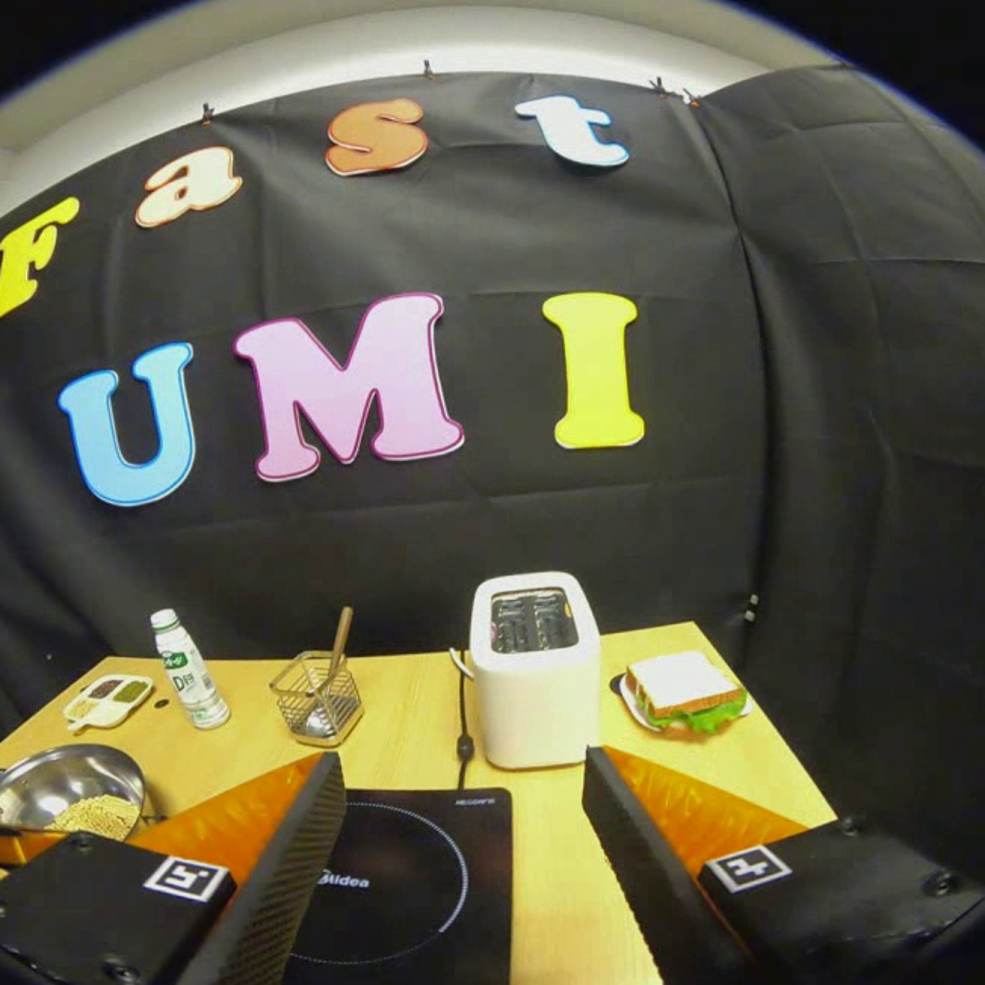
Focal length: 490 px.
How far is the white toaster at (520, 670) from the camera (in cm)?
45.9
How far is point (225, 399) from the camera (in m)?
0.767
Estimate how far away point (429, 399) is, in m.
0.780
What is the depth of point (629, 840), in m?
0.089
